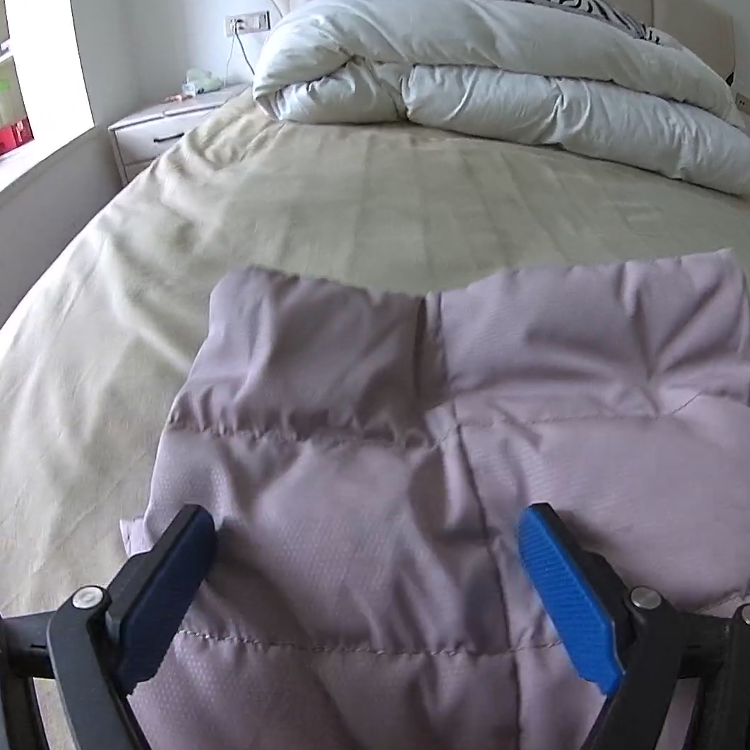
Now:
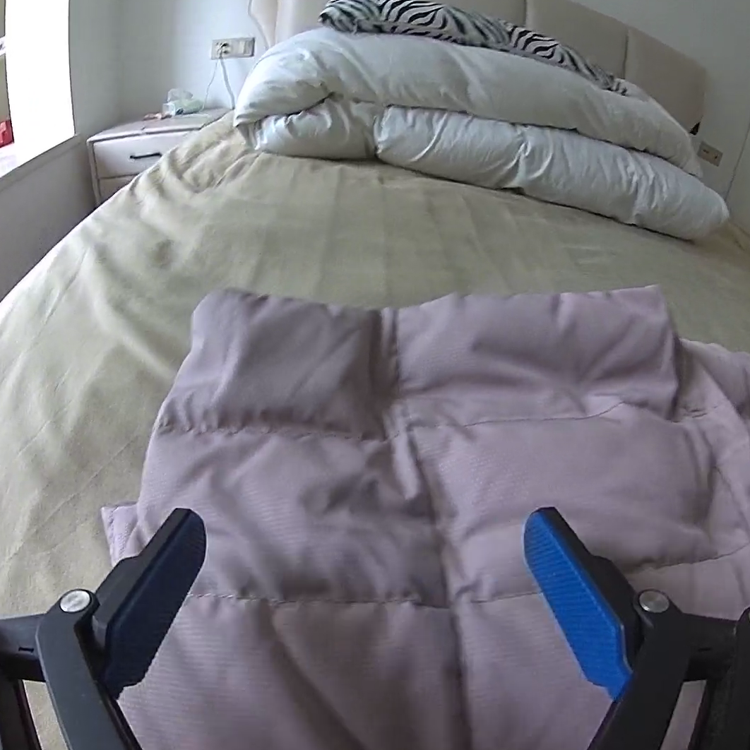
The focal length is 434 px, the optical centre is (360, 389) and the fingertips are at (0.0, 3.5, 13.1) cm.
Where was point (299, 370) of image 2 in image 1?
[335, 368]
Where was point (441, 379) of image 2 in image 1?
[495, 375]
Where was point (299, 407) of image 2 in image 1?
[335, 411]
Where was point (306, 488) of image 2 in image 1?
[343, 509]
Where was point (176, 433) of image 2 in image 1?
[189, 431]
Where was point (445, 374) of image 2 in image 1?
[500, 369]
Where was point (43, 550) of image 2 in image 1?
[65, 567]
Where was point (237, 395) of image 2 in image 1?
[262, 393]
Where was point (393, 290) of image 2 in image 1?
[433, 260]
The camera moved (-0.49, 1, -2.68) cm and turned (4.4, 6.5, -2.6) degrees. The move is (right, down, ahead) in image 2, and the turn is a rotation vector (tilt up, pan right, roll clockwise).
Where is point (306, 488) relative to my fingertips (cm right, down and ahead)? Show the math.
Match in image 1: (343, 509)
Lens distortion: small
With the camera's turn undone = (343, 509) rotated by (-4.4, -6.5, 2.6) degrees = (286, 545)
Parallax in y = 545 - 488 = 57 px
Pixels from centre = 545 - 389 = 156 px
Depth = (focal length * move down - pixels from centre * move ahead) / parallax = (434 * 1 - 156 * (-2.68)) / 57 = (434 - (-418.08)) / 57 = 852.08 / 57 = 14.9 cm
Right of the camera = (x - centre x) * depth / focal length = (306 - 360) * 14.9 / 434 = -1.9 cm
Down from the camera = (y - centre y) * depth / focal length = (488 - 389) * 14.9 / 434 = 3.4 cm
From the fingertips = (right, down, depth) - fingertips = (-1.9, 3.4, 14.9) - (0.0, 3.5, 13.1) = (-1.9, -0.1, 1.8) cm
Between the fingers? no
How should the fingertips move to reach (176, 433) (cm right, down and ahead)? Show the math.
Match in image 1: (189, 431)
Lens distortion: small
With the camera's turn undone = (189, 431) rotated by (-4.4, -6.5, 2.6) degrees = (124, 459)
Parallax in x = 124 - 176 = -52 px
Pixels from centre = 124 - 360 = -236 px
Depth = (focal length * move right - pixels from centre * move ahead) / parallax = (434 * (-0.49) - (-236) * (-2.68)) / (-52) = (-212.66 - 632.48) / (-52) = -845.14 / (-52) = 16.3 cm
Right of the camera ~ -7.4 cm
Down from the camera ~ 1.7 cm
From the fingertips = (right, down, depth) - fingertips = (-7.4, 1.7, 16.3) - (0.0, 3.5, 13.1) = (-7.4, -1.8, 3.2) cm
Between the fingers? no
